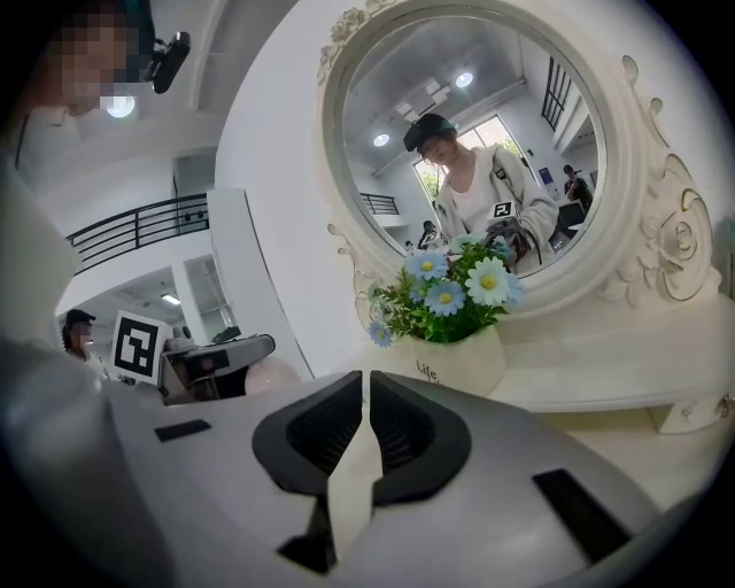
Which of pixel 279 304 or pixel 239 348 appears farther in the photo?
pixel 279 304

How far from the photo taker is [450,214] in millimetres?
250

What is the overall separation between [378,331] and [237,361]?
0.166 m

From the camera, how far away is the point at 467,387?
16.2 centimetres

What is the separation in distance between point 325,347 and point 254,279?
1.962 feet

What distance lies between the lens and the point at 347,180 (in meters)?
0.336

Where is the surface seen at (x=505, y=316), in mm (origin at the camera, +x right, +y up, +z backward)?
(191, -37, -202)

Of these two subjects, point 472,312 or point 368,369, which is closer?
point 472,312

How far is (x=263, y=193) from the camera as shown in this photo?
0.693 metres

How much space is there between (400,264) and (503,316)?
0.589ft

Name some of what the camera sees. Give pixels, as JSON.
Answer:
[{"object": "mirror", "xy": [504, 138]}]

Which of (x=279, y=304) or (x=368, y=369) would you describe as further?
(x=279, y=304)

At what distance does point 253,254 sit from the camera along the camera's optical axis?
91.2 centimetres

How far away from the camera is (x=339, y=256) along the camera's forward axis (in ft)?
1.398

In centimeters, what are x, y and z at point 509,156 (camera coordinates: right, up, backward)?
(19.6, 18.5, -16.4)

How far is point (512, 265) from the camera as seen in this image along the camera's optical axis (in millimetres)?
206

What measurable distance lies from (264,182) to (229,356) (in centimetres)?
82.4

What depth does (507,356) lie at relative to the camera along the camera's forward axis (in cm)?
19.7
